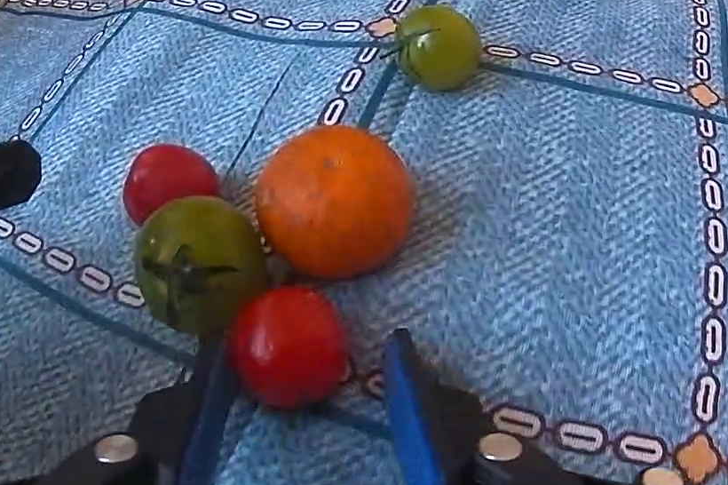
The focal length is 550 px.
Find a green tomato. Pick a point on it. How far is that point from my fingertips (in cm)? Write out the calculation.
Where the fingertips would meet: at (307, 360), depth ≈ 12.9 cm
Green tomato: at (198, 250), depth ≈ 12.3 cm
Forward = object depth − fingertip depth = 12.3 − 12.9 = -0.6 cm
Right of the fingertips ≈ -2.5 cm
Down from the fingertips ≈ -2.7 cm
Distance = √(forward² + right² + down²) = √((-0.6)² + (-2.5)² + (-2.7)²) = 3.7 cm
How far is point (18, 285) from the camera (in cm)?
16.1
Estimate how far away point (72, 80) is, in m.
0.219
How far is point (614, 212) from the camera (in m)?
0.138
